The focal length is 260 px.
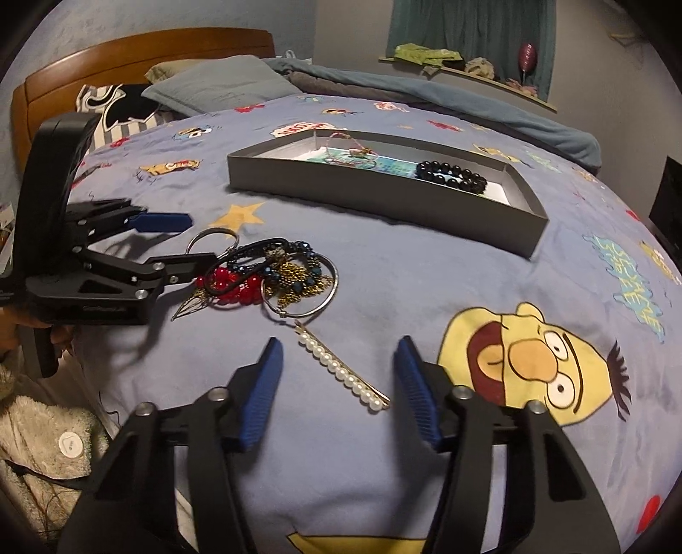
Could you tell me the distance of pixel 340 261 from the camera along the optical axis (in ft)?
0.55

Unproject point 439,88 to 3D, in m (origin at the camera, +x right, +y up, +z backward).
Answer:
(0.476, 0.895, -0.914)

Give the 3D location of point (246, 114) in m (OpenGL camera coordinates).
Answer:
(-0.267, 0.483, -0.624)

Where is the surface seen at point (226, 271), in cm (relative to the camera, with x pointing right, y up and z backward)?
(-7.4, 0.5, -16.3)

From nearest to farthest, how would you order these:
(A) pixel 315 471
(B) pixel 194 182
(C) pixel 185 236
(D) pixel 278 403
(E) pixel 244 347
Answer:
(A) pixel 315 471
(D) pixel 278 403
(E) pixel 244 347
(C) pixel 185 236
(B) pixel 194 182

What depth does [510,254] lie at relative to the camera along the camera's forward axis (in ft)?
0.53

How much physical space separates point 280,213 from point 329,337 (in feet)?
0.40

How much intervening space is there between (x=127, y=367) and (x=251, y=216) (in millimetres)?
152

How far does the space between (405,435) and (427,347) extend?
4.5cm

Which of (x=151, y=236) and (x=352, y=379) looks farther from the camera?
(x=151, y=236)

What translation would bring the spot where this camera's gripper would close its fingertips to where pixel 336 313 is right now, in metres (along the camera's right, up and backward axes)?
(-0.001, 0.018, -0.014)

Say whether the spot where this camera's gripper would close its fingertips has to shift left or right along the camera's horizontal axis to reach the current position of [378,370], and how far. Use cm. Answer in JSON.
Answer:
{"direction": "right", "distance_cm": 1.8}

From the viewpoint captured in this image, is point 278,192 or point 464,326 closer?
point 464,326

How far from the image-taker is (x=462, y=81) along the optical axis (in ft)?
5.10

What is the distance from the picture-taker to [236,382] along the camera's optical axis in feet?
0.27

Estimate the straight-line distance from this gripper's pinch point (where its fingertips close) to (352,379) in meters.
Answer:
0.02

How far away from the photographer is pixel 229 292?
152 mm

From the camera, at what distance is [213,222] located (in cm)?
20.8

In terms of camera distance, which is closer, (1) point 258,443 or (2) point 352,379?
(1) point 258,443

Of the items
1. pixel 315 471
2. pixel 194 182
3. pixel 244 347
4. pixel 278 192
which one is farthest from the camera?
pixel 194 182

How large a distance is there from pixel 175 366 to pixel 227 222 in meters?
0.13

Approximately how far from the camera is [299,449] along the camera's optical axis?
3.67 inches

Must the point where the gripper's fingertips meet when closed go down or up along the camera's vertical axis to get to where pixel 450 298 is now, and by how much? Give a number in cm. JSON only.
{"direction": "up", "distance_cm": 2.6}

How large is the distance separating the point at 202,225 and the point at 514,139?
1.06m

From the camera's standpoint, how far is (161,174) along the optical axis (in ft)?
1.00

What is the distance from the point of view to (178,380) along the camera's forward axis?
112 millimetres

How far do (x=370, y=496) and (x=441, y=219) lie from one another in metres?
0.18
